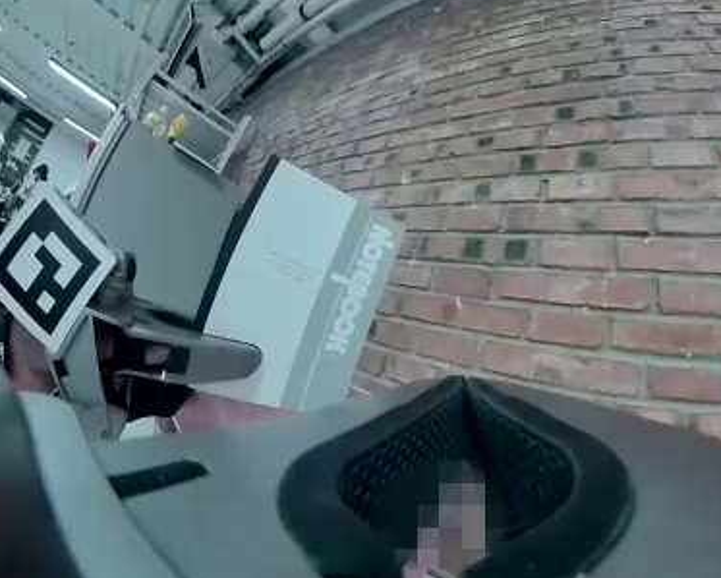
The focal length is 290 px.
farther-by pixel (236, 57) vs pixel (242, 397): 159 cm
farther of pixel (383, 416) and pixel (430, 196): Pixel (430, 196)
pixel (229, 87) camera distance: 216 cm
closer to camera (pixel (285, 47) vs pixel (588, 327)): Pixel (588, 327)
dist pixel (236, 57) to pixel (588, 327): 265 cm
